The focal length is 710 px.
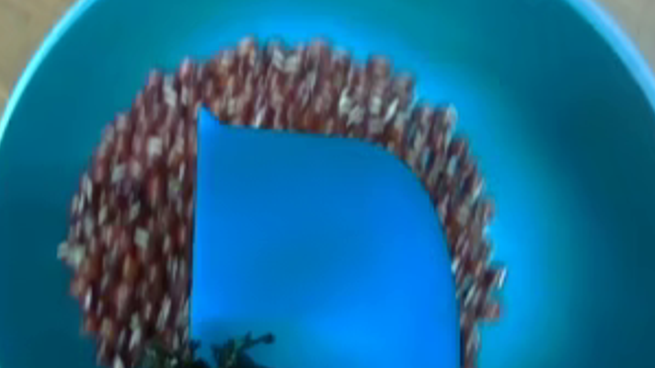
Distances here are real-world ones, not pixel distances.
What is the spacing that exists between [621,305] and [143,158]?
131 millimetres

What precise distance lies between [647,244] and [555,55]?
0.172 ft

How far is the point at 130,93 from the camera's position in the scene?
0.676 feet

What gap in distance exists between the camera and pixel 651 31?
0.277m

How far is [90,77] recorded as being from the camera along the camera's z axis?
0.187 m

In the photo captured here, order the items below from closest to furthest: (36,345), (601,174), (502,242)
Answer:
1. (36,345)
2. (601,174)
3. (502,242)

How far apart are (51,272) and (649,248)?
15.1 centimetres

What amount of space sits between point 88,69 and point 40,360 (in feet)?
0.253

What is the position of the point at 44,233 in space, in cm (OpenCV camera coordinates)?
(-7.7, 1.4, 18.6)

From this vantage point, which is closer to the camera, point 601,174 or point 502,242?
point 601,174

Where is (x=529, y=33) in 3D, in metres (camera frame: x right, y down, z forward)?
(0.053, -0.041, 0.200)

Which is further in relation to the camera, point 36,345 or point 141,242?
point 141,242

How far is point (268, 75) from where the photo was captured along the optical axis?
217 mm

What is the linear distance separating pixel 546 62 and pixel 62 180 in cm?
13.7

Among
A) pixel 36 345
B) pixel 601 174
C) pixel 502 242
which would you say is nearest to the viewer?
pixel 36 345

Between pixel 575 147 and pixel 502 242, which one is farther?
pixel 502 242

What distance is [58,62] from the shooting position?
17.3 centimetres

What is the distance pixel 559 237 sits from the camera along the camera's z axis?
217mm

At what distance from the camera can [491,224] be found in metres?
0.233

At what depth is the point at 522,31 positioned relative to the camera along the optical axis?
7.89 inches

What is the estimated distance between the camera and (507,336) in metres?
0.224

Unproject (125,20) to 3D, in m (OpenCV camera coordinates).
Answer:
(-0.055, -0.044, 0.184)
